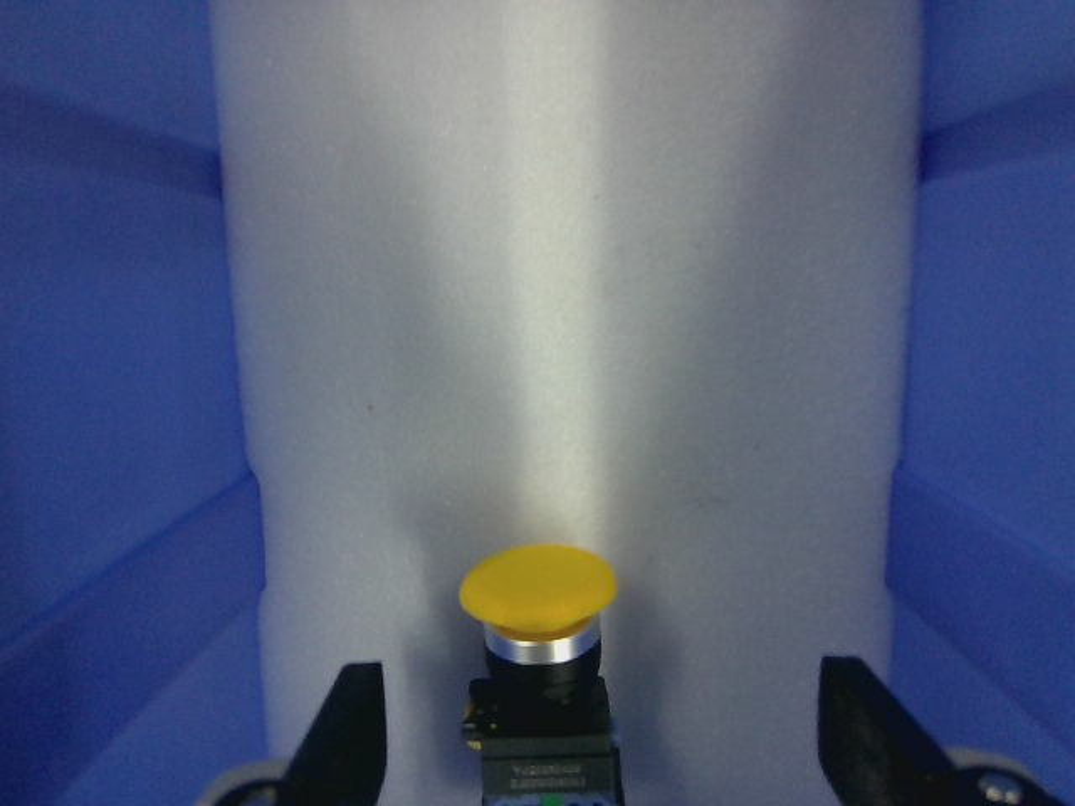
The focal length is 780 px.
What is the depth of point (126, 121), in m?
0.158
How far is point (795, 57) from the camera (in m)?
0.198
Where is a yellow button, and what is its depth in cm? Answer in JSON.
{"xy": [534, 591], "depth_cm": 19.8}
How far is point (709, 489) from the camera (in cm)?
21.6
